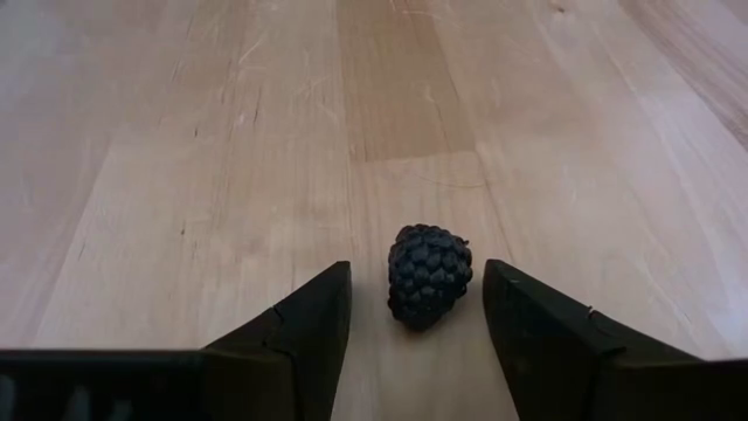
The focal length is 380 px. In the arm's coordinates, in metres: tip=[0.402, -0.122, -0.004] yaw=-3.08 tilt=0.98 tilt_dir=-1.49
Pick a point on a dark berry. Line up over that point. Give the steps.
Dark berry: pixel (429, 277)
Spot straight below the gripper: (412, 280)
Error right in the image ≈ 0.004 m
Error up in the image ≈ -0.007 m
Image right, in the arm's axes = (cos(yaw), sin(yaw)) = (cos(-3.08), sin(-3.08)) = (-0.998, -0.062)
Image up, in the arm's axes = (-sin(yaw), cos(yaw)) = (0.062, -0.998)
Move = error right * image right + error up * image up = 0.004 * (-0.998, -0.062) + (-0.007) * (0.062, -0.998) = (-0.004, 0.007) m
Goal = tip + move = (0.402, -0.122) + (-0.004, 0.007) = (0.398, -0.115) m
Length of the move = sqrt((-0.004)^2 + 0.007^2) = 0.008 m
Lined up already (within 0.02 m)? 0.008 < 0.02, so yes
